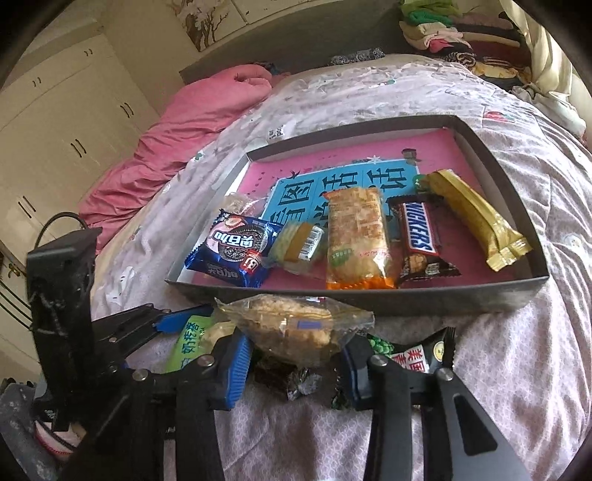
Prompt: Is the grey-walled box at (x=407, y=298) nearer than 0.14 metres to the camera or not? (Y/N)
Response: Y

Prompt: Compute the depth of the orange-ended cracker pack at (x=357, y=236) in camera coordinates. Roughly is fine.
Response: ~0.14 metres

Prompt: For this image, determine the depth of the blue cookie pack at (x=236, y=252). Roughly is fine.
Response: ~0.18 metres

Prompt: need distance the gold bar at (x=477, y=218) to the red-and-black snack pack at (x=418, y=355)
Roughly is fine.
Response: ~0.09 metres

Prompt: Out of the dark wrapped snack at (x=286, y=377) and the pink quilt at (x=177, y=122), which is closer in?
Response: the dark wrapped snack

Prompt: How much distance separates the camera from the red-and-black snack pack at (x=418, y=355)? Roughly is fine.
Response: ~0.10 metres

Prompt: Could you work out the distance between the dark wrapped snack at (x=286, y=377) and the pink quilt at (x=177, y=122)? Roughly is fine.
Response: ~0.76 metres

